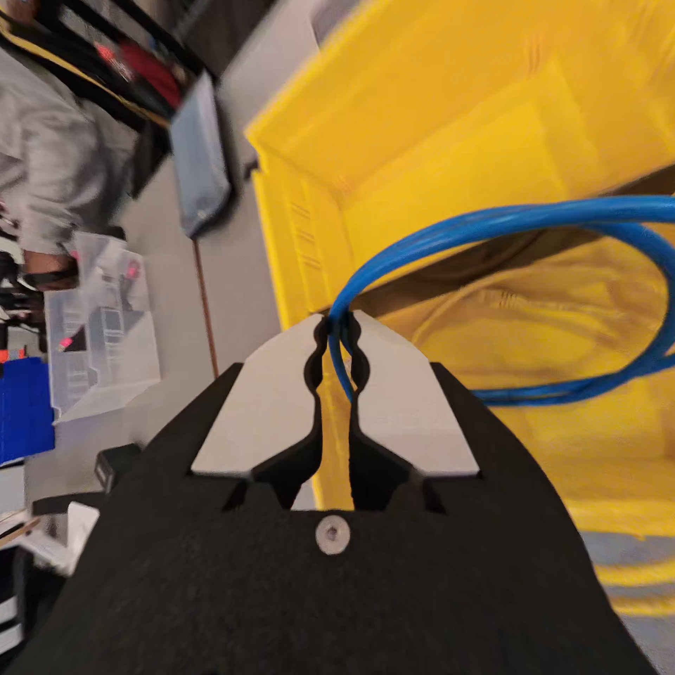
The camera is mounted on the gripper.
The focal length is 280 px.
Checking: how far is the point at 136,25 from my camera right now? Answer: 226.2 centimetres.
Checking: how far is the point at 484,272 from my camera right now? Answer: 19.2 centimetres.
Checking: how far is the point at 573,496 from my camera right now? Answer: 14.7 centimetres.
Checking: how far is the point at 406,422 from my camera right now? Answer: 7.4 centimetres.
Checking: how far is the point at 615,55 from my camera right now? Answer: 14.3 centimetres.
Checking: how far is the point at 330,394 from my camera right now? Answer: 20.5 centimetres.
